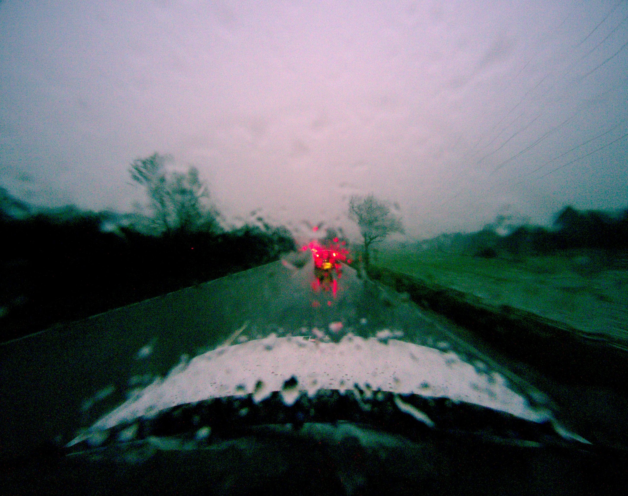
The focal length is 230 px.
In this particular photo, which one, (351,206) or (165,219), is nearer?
(165,219)

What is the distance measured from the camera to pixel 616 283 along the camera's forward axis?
26421 millimetres

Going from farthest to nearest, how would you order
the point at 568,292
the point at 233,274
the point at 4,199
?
the point at 568,292 > the point at 233,274 > the point at 4,199

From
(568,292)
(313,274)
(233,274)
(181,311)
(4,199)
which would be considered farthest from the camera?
(568,292)

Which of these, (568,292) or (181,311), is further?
(568,292)

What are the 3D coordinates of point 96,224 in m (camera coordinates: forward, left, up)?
(14.11, 13.32, 1.30)

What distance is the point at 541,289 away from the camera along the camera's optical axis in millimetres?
23029

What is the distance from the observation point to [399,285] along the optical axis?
30.6ft

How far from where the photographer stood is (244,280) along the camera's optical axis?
11.6 meters

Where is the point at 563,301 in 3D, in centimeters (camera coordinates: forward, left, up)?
(1789, -1867, -415)

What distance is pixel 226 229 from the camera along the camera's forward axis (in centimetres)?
2693

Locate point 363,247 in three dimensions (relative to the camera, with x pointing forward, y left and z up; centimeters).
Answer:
(3218, -621, -17)

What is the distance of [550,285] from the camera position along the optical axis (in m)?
26.0

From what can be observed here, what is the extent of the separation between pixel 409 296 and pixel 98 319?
829 centimetres

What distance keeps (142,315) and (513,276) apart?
42.2 meters

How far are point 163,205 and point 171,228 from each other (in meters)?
4.74

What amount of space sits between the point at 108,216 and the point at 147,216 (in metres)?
5.51

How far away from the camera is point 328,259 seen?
15.6 metres

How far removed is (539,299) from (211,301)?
955 inches

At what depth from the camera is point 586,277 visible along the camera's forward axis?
30.3 m

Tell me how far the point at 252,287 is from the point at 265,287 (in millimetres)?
512

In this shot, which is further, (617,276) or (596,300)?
(617,276)

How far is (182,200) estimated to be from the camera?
85.8ft
